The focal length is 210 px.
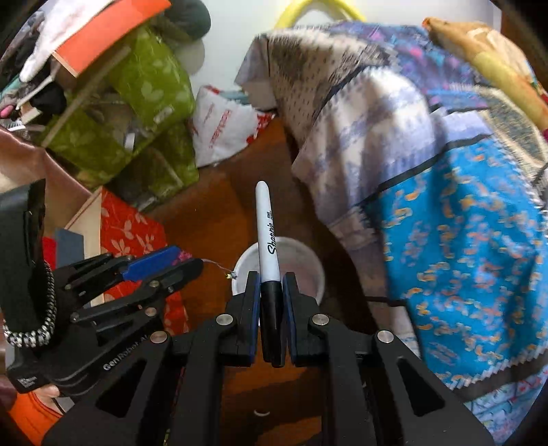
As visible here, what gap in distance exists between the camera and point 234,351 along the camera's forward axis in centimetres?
6.4

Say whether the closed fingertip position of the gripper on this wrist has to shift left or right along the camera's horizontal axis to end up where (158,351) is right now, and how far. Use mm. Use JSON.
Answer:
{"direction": "left", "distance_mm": 38}

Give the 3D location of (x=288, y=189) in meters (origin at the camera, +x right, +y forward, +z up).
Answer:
(0.069, 0.694, 0.125)

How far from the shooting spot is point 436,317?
0.142 meters

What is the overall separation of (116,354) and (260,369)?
0.567 meters

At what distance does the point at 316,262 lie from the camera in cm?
39.0

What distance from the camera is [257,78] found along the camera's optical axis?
0.373 m

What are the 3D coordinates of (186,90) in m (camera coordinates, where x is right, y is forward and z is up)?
(-0.211, 0.440, 0.358)

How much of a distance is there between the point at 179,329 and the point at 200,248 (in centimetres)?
28.0

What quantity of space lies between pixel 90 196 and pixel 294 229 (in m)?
0.662

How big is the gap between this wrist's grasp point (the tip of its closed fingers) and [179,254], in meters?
0.095

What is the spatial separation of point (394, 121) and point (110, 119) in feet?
1.950

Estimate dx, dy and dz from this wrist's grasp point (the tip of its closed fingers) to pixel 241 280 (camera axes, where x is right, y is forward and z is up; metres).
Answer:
(-0.055, 0.309, -0.077)

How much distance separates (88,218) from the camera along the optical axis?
0.450 meters

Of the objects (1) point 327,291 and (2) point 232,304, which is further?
(1) point 327,291

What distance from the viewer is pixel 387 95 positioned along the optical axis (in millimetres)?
144

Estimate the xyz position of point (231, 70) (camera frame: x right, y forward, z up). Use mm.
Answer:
(-163, 763, 711)

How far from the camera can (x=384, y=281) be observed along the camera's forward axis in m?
0.204

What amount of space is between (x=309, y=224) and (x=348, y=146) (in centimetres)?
44.0

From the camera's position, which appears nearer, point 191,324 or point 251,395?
point 251,395

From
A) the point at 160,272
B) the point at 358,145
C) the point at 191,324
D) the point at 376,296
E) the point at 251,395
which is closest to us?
the point at 160,272

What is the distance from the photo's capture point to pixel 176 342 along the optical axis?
67 millimetres

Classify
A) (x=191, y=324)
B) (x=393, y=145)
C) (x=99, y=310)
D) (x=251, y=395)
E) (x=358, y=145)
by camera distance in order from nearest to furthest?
1. (x=99, y=310)
2. (x=393, y=145)
3. (x=358, y=145)
4. (x=251, y=395)
5. (x=191, y=324)

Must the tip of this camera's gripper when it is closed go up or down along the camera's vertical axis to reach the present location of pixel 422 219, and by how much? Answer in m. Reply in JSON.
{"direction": "up", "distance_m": 0.043}

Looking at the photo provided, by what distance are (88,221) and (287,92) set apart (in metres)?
0.604

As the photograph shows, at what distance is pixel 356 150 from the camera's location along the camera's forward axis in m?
0.194

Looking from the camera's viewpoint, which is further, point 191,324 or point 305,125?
point 191,324
